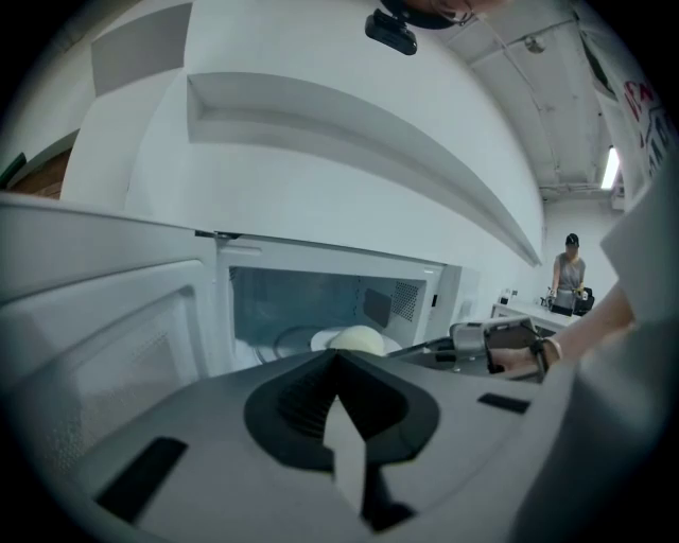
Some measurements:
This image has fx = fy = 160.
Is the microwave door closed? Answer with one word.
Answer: No
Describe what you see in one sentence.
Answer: An open white microwave stands against a white wall with a pale rounded item in front of its cavity, while a gripper reaches in from the right and a person in a dark cap stands in the background.
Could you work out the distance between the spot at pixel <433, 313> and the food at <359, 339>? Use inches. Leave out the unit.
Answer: 5.8
